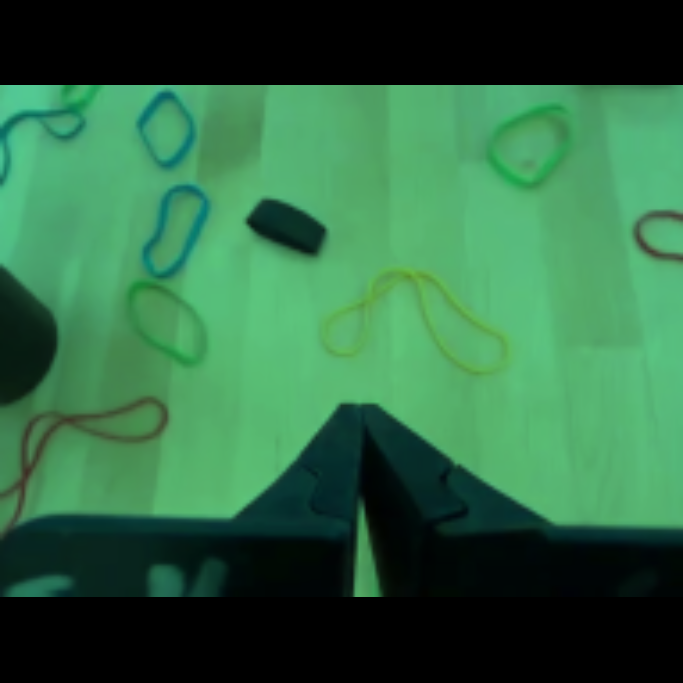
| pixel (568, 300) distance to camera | 28.5cm. |
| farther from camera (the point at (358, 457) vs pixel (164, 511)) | Pixel (164, 511). |
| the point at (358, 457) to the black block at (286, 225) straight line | 24.2cm. |
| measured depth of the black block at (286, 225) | 29.6cm. |
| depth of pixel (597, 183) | 30.7cm. |
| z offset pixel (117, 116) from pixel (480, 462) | 9.7cm. |
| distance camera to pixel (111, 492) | 26.7cm. |
